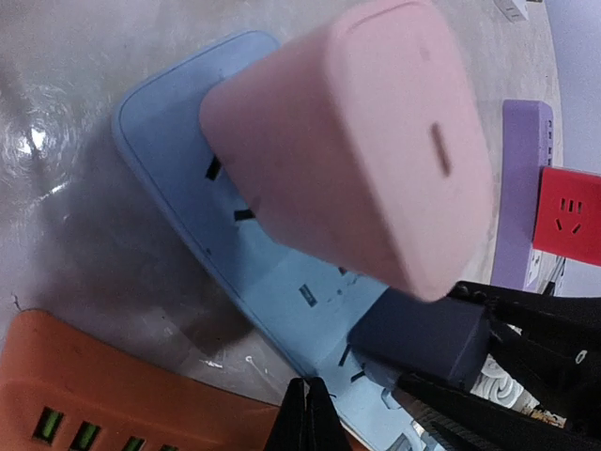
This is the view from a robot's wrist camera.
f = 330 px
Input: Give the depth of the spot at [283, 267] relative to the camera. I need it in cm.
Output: Around 8 centimeters
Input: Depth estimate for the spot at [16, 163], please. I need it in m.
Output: Around 0.06 meters
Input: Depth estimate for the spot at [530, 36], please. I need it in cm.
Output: Around 24 centimeters
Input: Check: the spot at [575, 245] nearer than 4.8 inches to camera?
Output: No
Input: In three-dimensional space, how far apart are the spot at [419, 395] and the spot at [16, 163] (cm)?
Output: Around 12 centimeters
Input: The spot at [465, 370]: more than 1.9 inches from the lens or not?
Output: Yes
